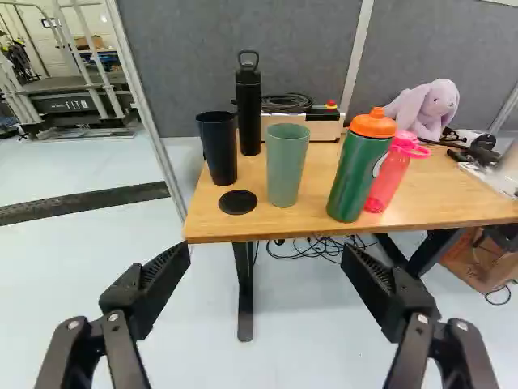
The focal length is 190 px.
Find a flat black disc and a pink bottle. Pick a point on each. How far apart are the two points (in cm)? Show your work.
Flat black disc: pixel (237, 202), depth ≈ 46.0 cm
Pink bottle: pixel (391, 178), depth ≈ 38.1 cm
Offset in the image plane ≈ 31.9 cm
Depth offset = 46.0 − 38.1 = 7.9 cm
Straight-line distance = √(offset in the image plane² + depth offset²) = √(31.9² + 7.9²) = 32.9 cm
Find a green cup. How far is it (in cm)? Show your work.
Location: (285, 166)
Edges: (283, 207), (289, 123)
Span in the image = √((289 − 283)² + (207 − 123)²) = 84 px
True span ≈ 18.1 cm
Depth = focal length × true span ÷ span in the image = 190 × 18.1 ÷ 84 = 40.9 cm
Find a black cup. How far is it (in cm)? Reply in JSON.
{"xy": [218, 151], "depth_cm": 44.3}
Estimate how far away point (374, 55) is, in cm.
74.6
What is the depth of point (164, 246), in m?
1.23
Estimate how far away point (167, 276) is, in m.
0.14
